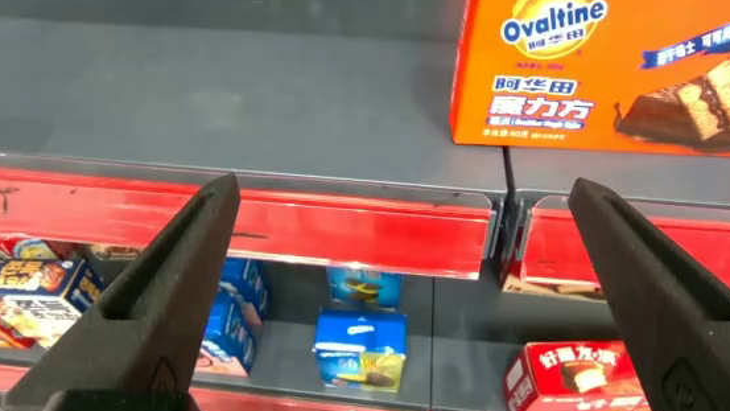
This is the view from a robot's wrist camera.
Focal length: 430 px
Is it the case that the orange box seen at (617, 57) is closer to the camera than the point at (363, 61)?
yes
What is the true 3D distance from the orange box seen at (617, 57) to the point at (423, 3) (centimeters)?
Going straight from the orange box seen at (617, 57) to the point at (423, 3) covers 19.2 cm.
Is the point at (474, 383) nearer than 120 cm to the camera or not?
yes
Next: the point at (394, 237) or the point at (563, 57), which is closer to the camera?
For the point at (394, 237) versus the point at (563, 57), closer to the camera is the point at (563, 57).
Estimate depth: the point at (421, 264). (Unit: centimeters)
The z-distance from the camera to the point at (421, 264) is 23.8 cm.
